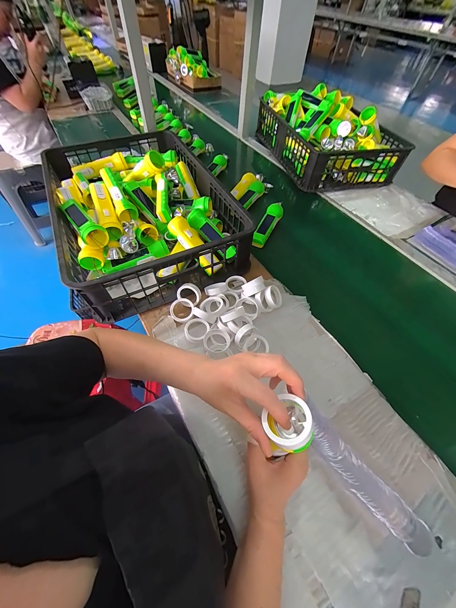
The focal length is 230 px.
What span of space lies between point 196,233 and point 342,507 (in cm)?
59.7

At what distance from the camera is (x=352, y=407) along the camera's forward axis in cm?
41.8

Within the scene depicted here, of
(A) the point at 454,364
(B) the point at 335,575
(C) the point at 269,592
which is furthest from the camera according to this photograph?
(A) the point at 454,364

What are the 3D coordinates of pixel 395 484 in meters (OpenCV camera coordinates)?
(0.261, 0.281, 0.359)

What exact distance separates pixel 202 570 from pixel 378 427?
347 mm

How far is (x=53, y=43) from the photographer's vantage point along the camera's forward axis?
2.437 ft

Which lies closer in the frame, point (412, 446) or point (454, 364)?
point (412, 446)

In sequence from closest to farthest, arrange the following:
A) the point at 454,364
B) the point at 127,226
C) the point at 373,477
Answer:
the point at 373,477 → the point at 127,226 → the point at 454,364

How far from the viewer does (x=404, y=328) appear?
724 millimetres

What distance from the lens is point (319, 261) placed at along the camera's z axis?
78.8cm

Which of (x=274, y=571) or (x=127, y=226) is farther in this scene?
(x=127, y=226)

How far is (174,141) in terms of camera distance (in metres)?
0.67

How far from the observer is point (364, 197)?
2.502ft

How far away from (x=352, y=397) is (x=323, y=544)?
0.22 metres

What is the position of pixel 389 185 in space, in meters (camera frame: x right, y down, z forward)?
(0.548, -0.403, 0.784)

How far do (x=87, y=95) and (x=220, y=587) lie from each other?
122.3 centimetres

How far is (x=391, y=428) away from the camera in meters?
0.40

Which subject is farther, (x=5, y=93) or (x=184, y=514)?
(x=5, y=93)

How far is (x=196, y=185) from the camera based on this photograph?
68.4 centimetres

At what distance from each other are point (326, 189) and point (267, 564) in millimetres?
906

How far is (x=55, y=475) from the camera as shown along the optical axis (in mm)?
181

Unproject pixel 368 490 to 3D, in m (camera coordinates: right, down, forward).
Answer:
(0.214, 0.284, 0.352)

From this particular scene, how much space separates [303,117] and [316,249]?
0.45m
